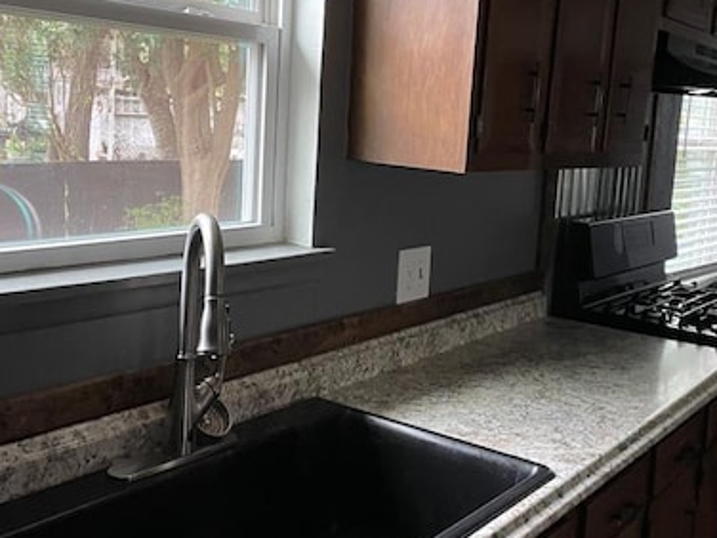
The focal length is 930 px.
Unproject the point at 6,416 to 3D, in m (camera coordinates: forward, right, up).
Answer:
(1.41, -0.52, -0.22)

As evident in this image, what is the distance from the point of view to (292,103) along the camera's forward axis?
6.36 ft

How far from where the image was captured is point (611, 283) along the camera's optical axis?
3007 mm

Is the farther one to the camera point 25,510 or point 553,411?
point 553,411

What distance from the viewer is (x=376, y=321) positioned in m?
2.14

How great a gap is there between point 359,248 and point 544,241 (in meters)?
0.93

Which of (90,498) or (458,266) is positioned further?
(458,266)

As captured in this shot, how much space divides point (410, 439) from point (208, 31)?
86 centimetres

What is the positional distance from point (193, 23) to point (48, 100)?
0.33 m

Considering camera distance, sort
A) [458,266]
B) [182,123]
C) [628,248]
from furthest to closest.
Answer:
1. [628,248]
2. [458,266]
3. [182,123]

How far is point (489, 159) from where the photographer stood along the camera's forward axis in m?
1.92

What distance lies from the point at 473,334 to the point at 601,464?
0.83 metres

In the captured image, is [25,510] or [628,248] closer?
[25,510]

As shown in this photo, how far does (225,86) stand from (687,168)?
2781 millimetres

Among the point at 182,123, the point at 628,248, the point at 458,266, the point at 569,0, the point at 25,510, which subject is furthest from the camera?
the point at 628,248

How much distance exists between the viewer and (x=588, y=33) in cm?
217

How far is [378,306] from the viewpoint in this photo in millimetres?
2151

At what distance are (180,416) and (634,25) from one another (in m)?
1.56

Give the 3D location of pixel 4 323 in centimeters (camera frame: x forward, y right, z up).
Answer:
(139, -52, -8)

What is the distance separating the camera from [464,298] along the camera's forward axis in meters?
2.47

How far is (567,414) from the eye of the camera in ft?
6.24

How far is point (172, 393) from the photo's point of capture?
62.4 inches

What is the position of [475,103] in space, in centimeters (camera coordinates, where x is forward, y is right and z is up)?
(183, 23, 33)
